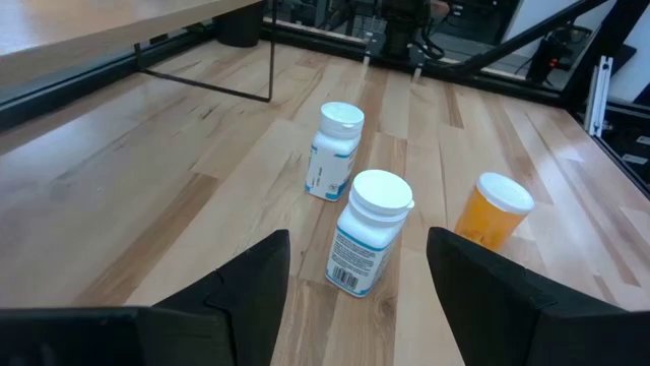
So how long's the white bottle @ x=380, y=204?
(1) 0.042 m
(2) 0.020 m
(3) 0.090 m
3
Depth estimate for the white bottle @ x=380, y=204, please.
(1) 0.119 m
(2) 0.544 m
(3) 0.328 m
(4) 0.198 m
4
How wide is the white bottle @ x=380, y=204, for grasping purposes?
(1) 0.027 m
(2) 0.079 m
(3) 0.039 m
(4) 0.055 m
3
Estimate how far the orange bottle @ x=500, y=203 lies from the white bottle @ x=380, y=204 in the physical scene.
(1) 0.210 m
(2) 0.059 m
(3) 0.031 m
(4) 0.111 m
4
